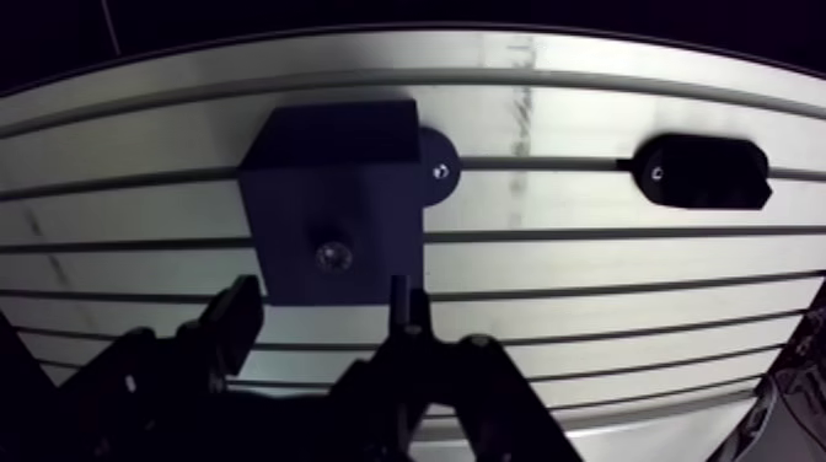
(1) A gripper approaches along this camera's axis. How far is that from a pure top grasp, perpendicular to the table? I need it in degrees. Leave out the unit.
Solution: 36
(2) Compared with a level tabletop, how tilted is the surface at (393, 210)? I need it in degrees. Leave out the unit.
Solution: 2
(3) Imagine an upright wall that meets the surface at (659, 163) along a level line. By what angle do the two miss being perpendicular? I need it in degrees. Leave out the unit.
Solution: 10
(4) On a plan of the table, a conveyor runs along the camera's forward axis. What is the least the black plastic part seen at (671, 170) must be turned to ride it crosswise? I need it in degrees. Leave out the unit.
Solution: 4
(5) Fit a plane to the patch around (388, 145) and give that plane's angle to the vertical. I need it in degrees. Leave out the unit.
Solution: 1
